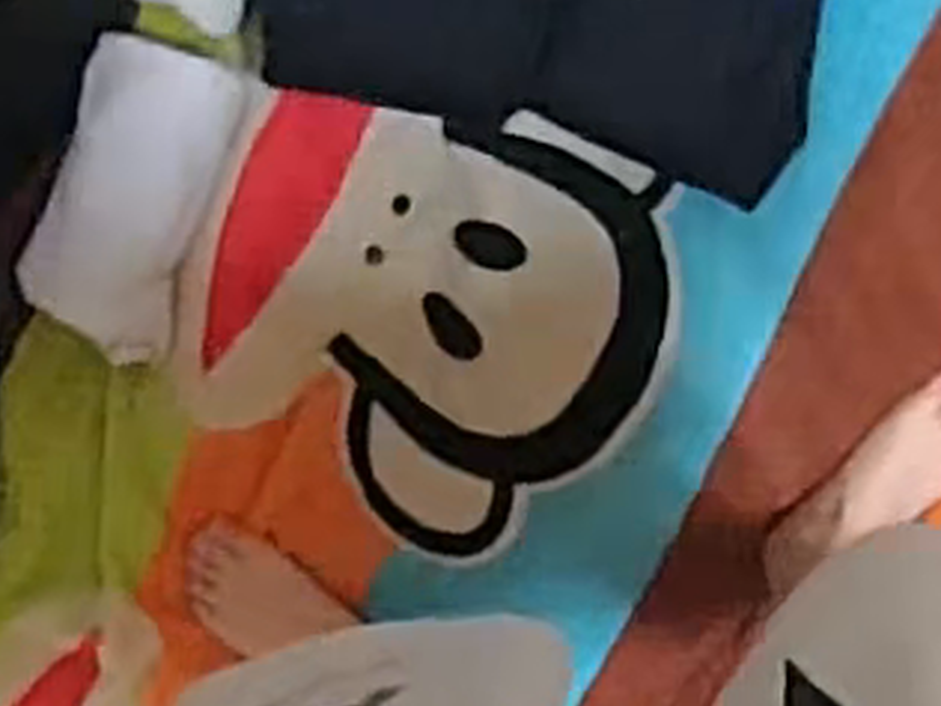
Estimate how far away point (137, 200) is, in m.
1.264
